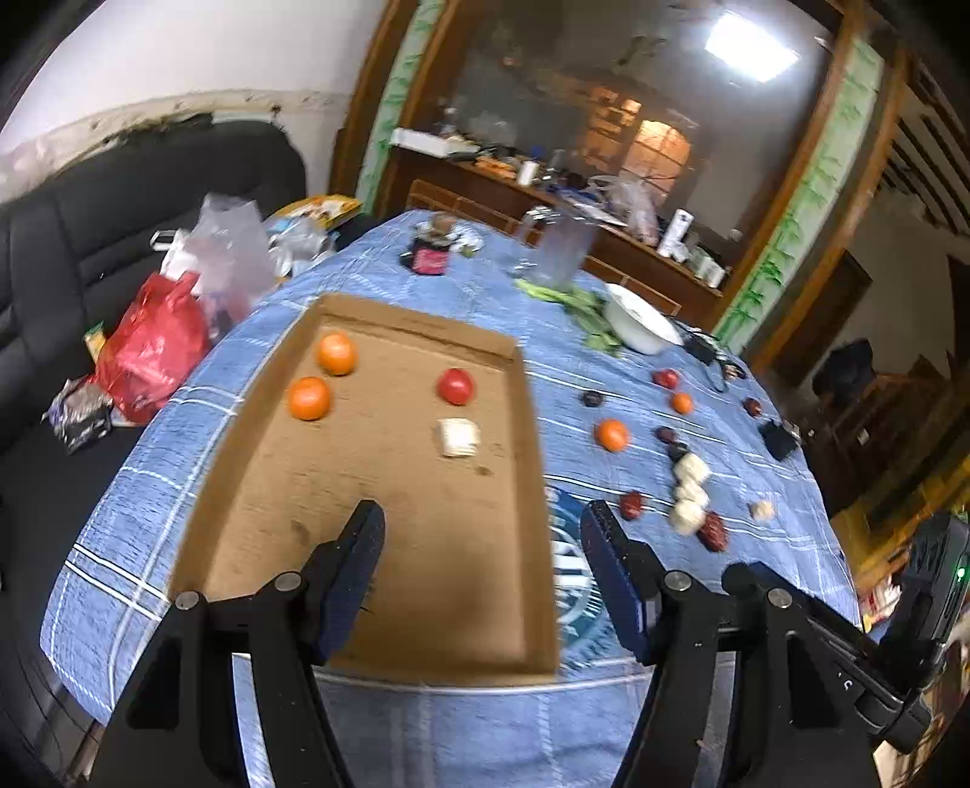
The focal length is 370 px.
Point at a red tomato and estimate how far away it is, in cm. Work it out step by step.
Pixel: (456, 385)
Endpoints: (436, 387), (474, 387)
Size in pixels = 474 − 436 = 38 px
Physical size ≈ 3.2 cm
Depth = focal length × physical size / size in pixels = 370 × 3.2 / 38 = 31.2 cm
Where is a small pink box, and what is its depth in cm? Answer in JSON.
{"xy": [429, 259], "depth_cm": 47.4}
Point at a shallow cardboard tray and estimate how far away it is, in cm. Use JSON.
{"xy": [534, 461], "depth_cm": 27.2}
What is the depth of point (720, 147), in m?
0.805
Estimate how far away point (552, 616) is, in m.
0.181
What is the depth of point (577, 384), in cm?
42.3
